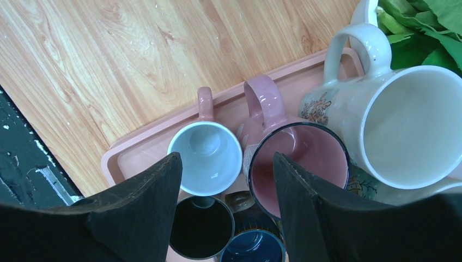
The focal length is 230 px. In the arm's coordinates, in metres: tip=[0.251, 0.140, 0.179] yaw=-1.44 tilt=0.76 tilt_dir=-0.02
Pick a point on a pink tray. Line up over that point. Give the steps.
Pink tray: pixel (138, 149)
Going straight down, the gripper lands at: (209, 129)
Error right in the picture ~ -0.088 m
Error up in the picture ~ -0.025 m
Picture right, in the arm's axes = (cos(yaw), sin(yaw)) = (cos(-1.44), sin(-1.44)) = (0.130, -0.991)
Picture up, in the arm's axes = (-sin(yaw), cos(yaw)) = (0.991, 0.130)
Move = error right * picture right + error up * picture up = -0.088 * (0.130, -0.991) + (-0.025) * (0.991, 0.130) = (-0.036, 0.084) m
New position = tip + move = (0.251, 0.140) + (-0.036, 0.084) = (0.215, 0.224) m
Distance to move = sqrt((-0.036)**2 + 0.084**2) = 0.091 m
Already lined up (within 0.02 m)? 0.091 >= 0.02, so no
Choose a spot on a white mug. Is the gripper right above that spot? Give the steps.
White mug: pixel (390, 110)
Going straight down, the gripper lands at: (209, 129)
Error right in the picture ~ 0.185 m
Error up in the picture ~ 0.023 m
Picture right, in the arm's axes = (cos(yaw), sin(yaw)) = (cos(-1.44), sin(-1.44)) = (0.130, -0.991)
Picture up, in the arm's axes = (-sin(yaw), cos(yaw)) = (0.991, 0.130)
Move = error right * picture right + error up * picture up = 0.185 * (0.130, -0.991) + 0.023 * (0.991, 0.130) = (0.047, -0.180) m
New position = tip + move = (0.251, 0.140) + (0.047, -0.180) = (0.298, -0.040) m
Distance to move = sqrt(0.047**2 + (-0.180)**2) = 0.186 m
Lined up (within 0.02 m)? 0.186 >= 0.02, so no
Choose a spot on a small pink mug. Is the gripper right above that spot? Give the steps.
Small pink mug: pixel (273, 132)
Going straight down, the gripper lands at: (209, 129)
Error right in the picture ~ 0.046 m
Error up in the picture ~ 0.010 m
Picture right, in the arm's axes = (cos(yaw), sin(yaw)) = (cos(-1.44), sin(-1.44)) = (0.130, -0.991)
Picture up, in the arm's axes = (-sin(yaw), cos(yaw)) = (0.991, 0.130)
Move = error right * picture right + error up * picture up = 0.046 * (0.130, -0.991) + 0.010 * (0.991, 0.130) = (0.016, -0.044) m
New position = tip + move = (0.251, 0.140) + (0.016, -0.044) = (0.267, 0.096) m
Distance to move = sqrt(0.016**2 + (-0.044)**2) = 0.047 m
Lined up (within 0.02 m)? 0.047 >= 0.02, so no
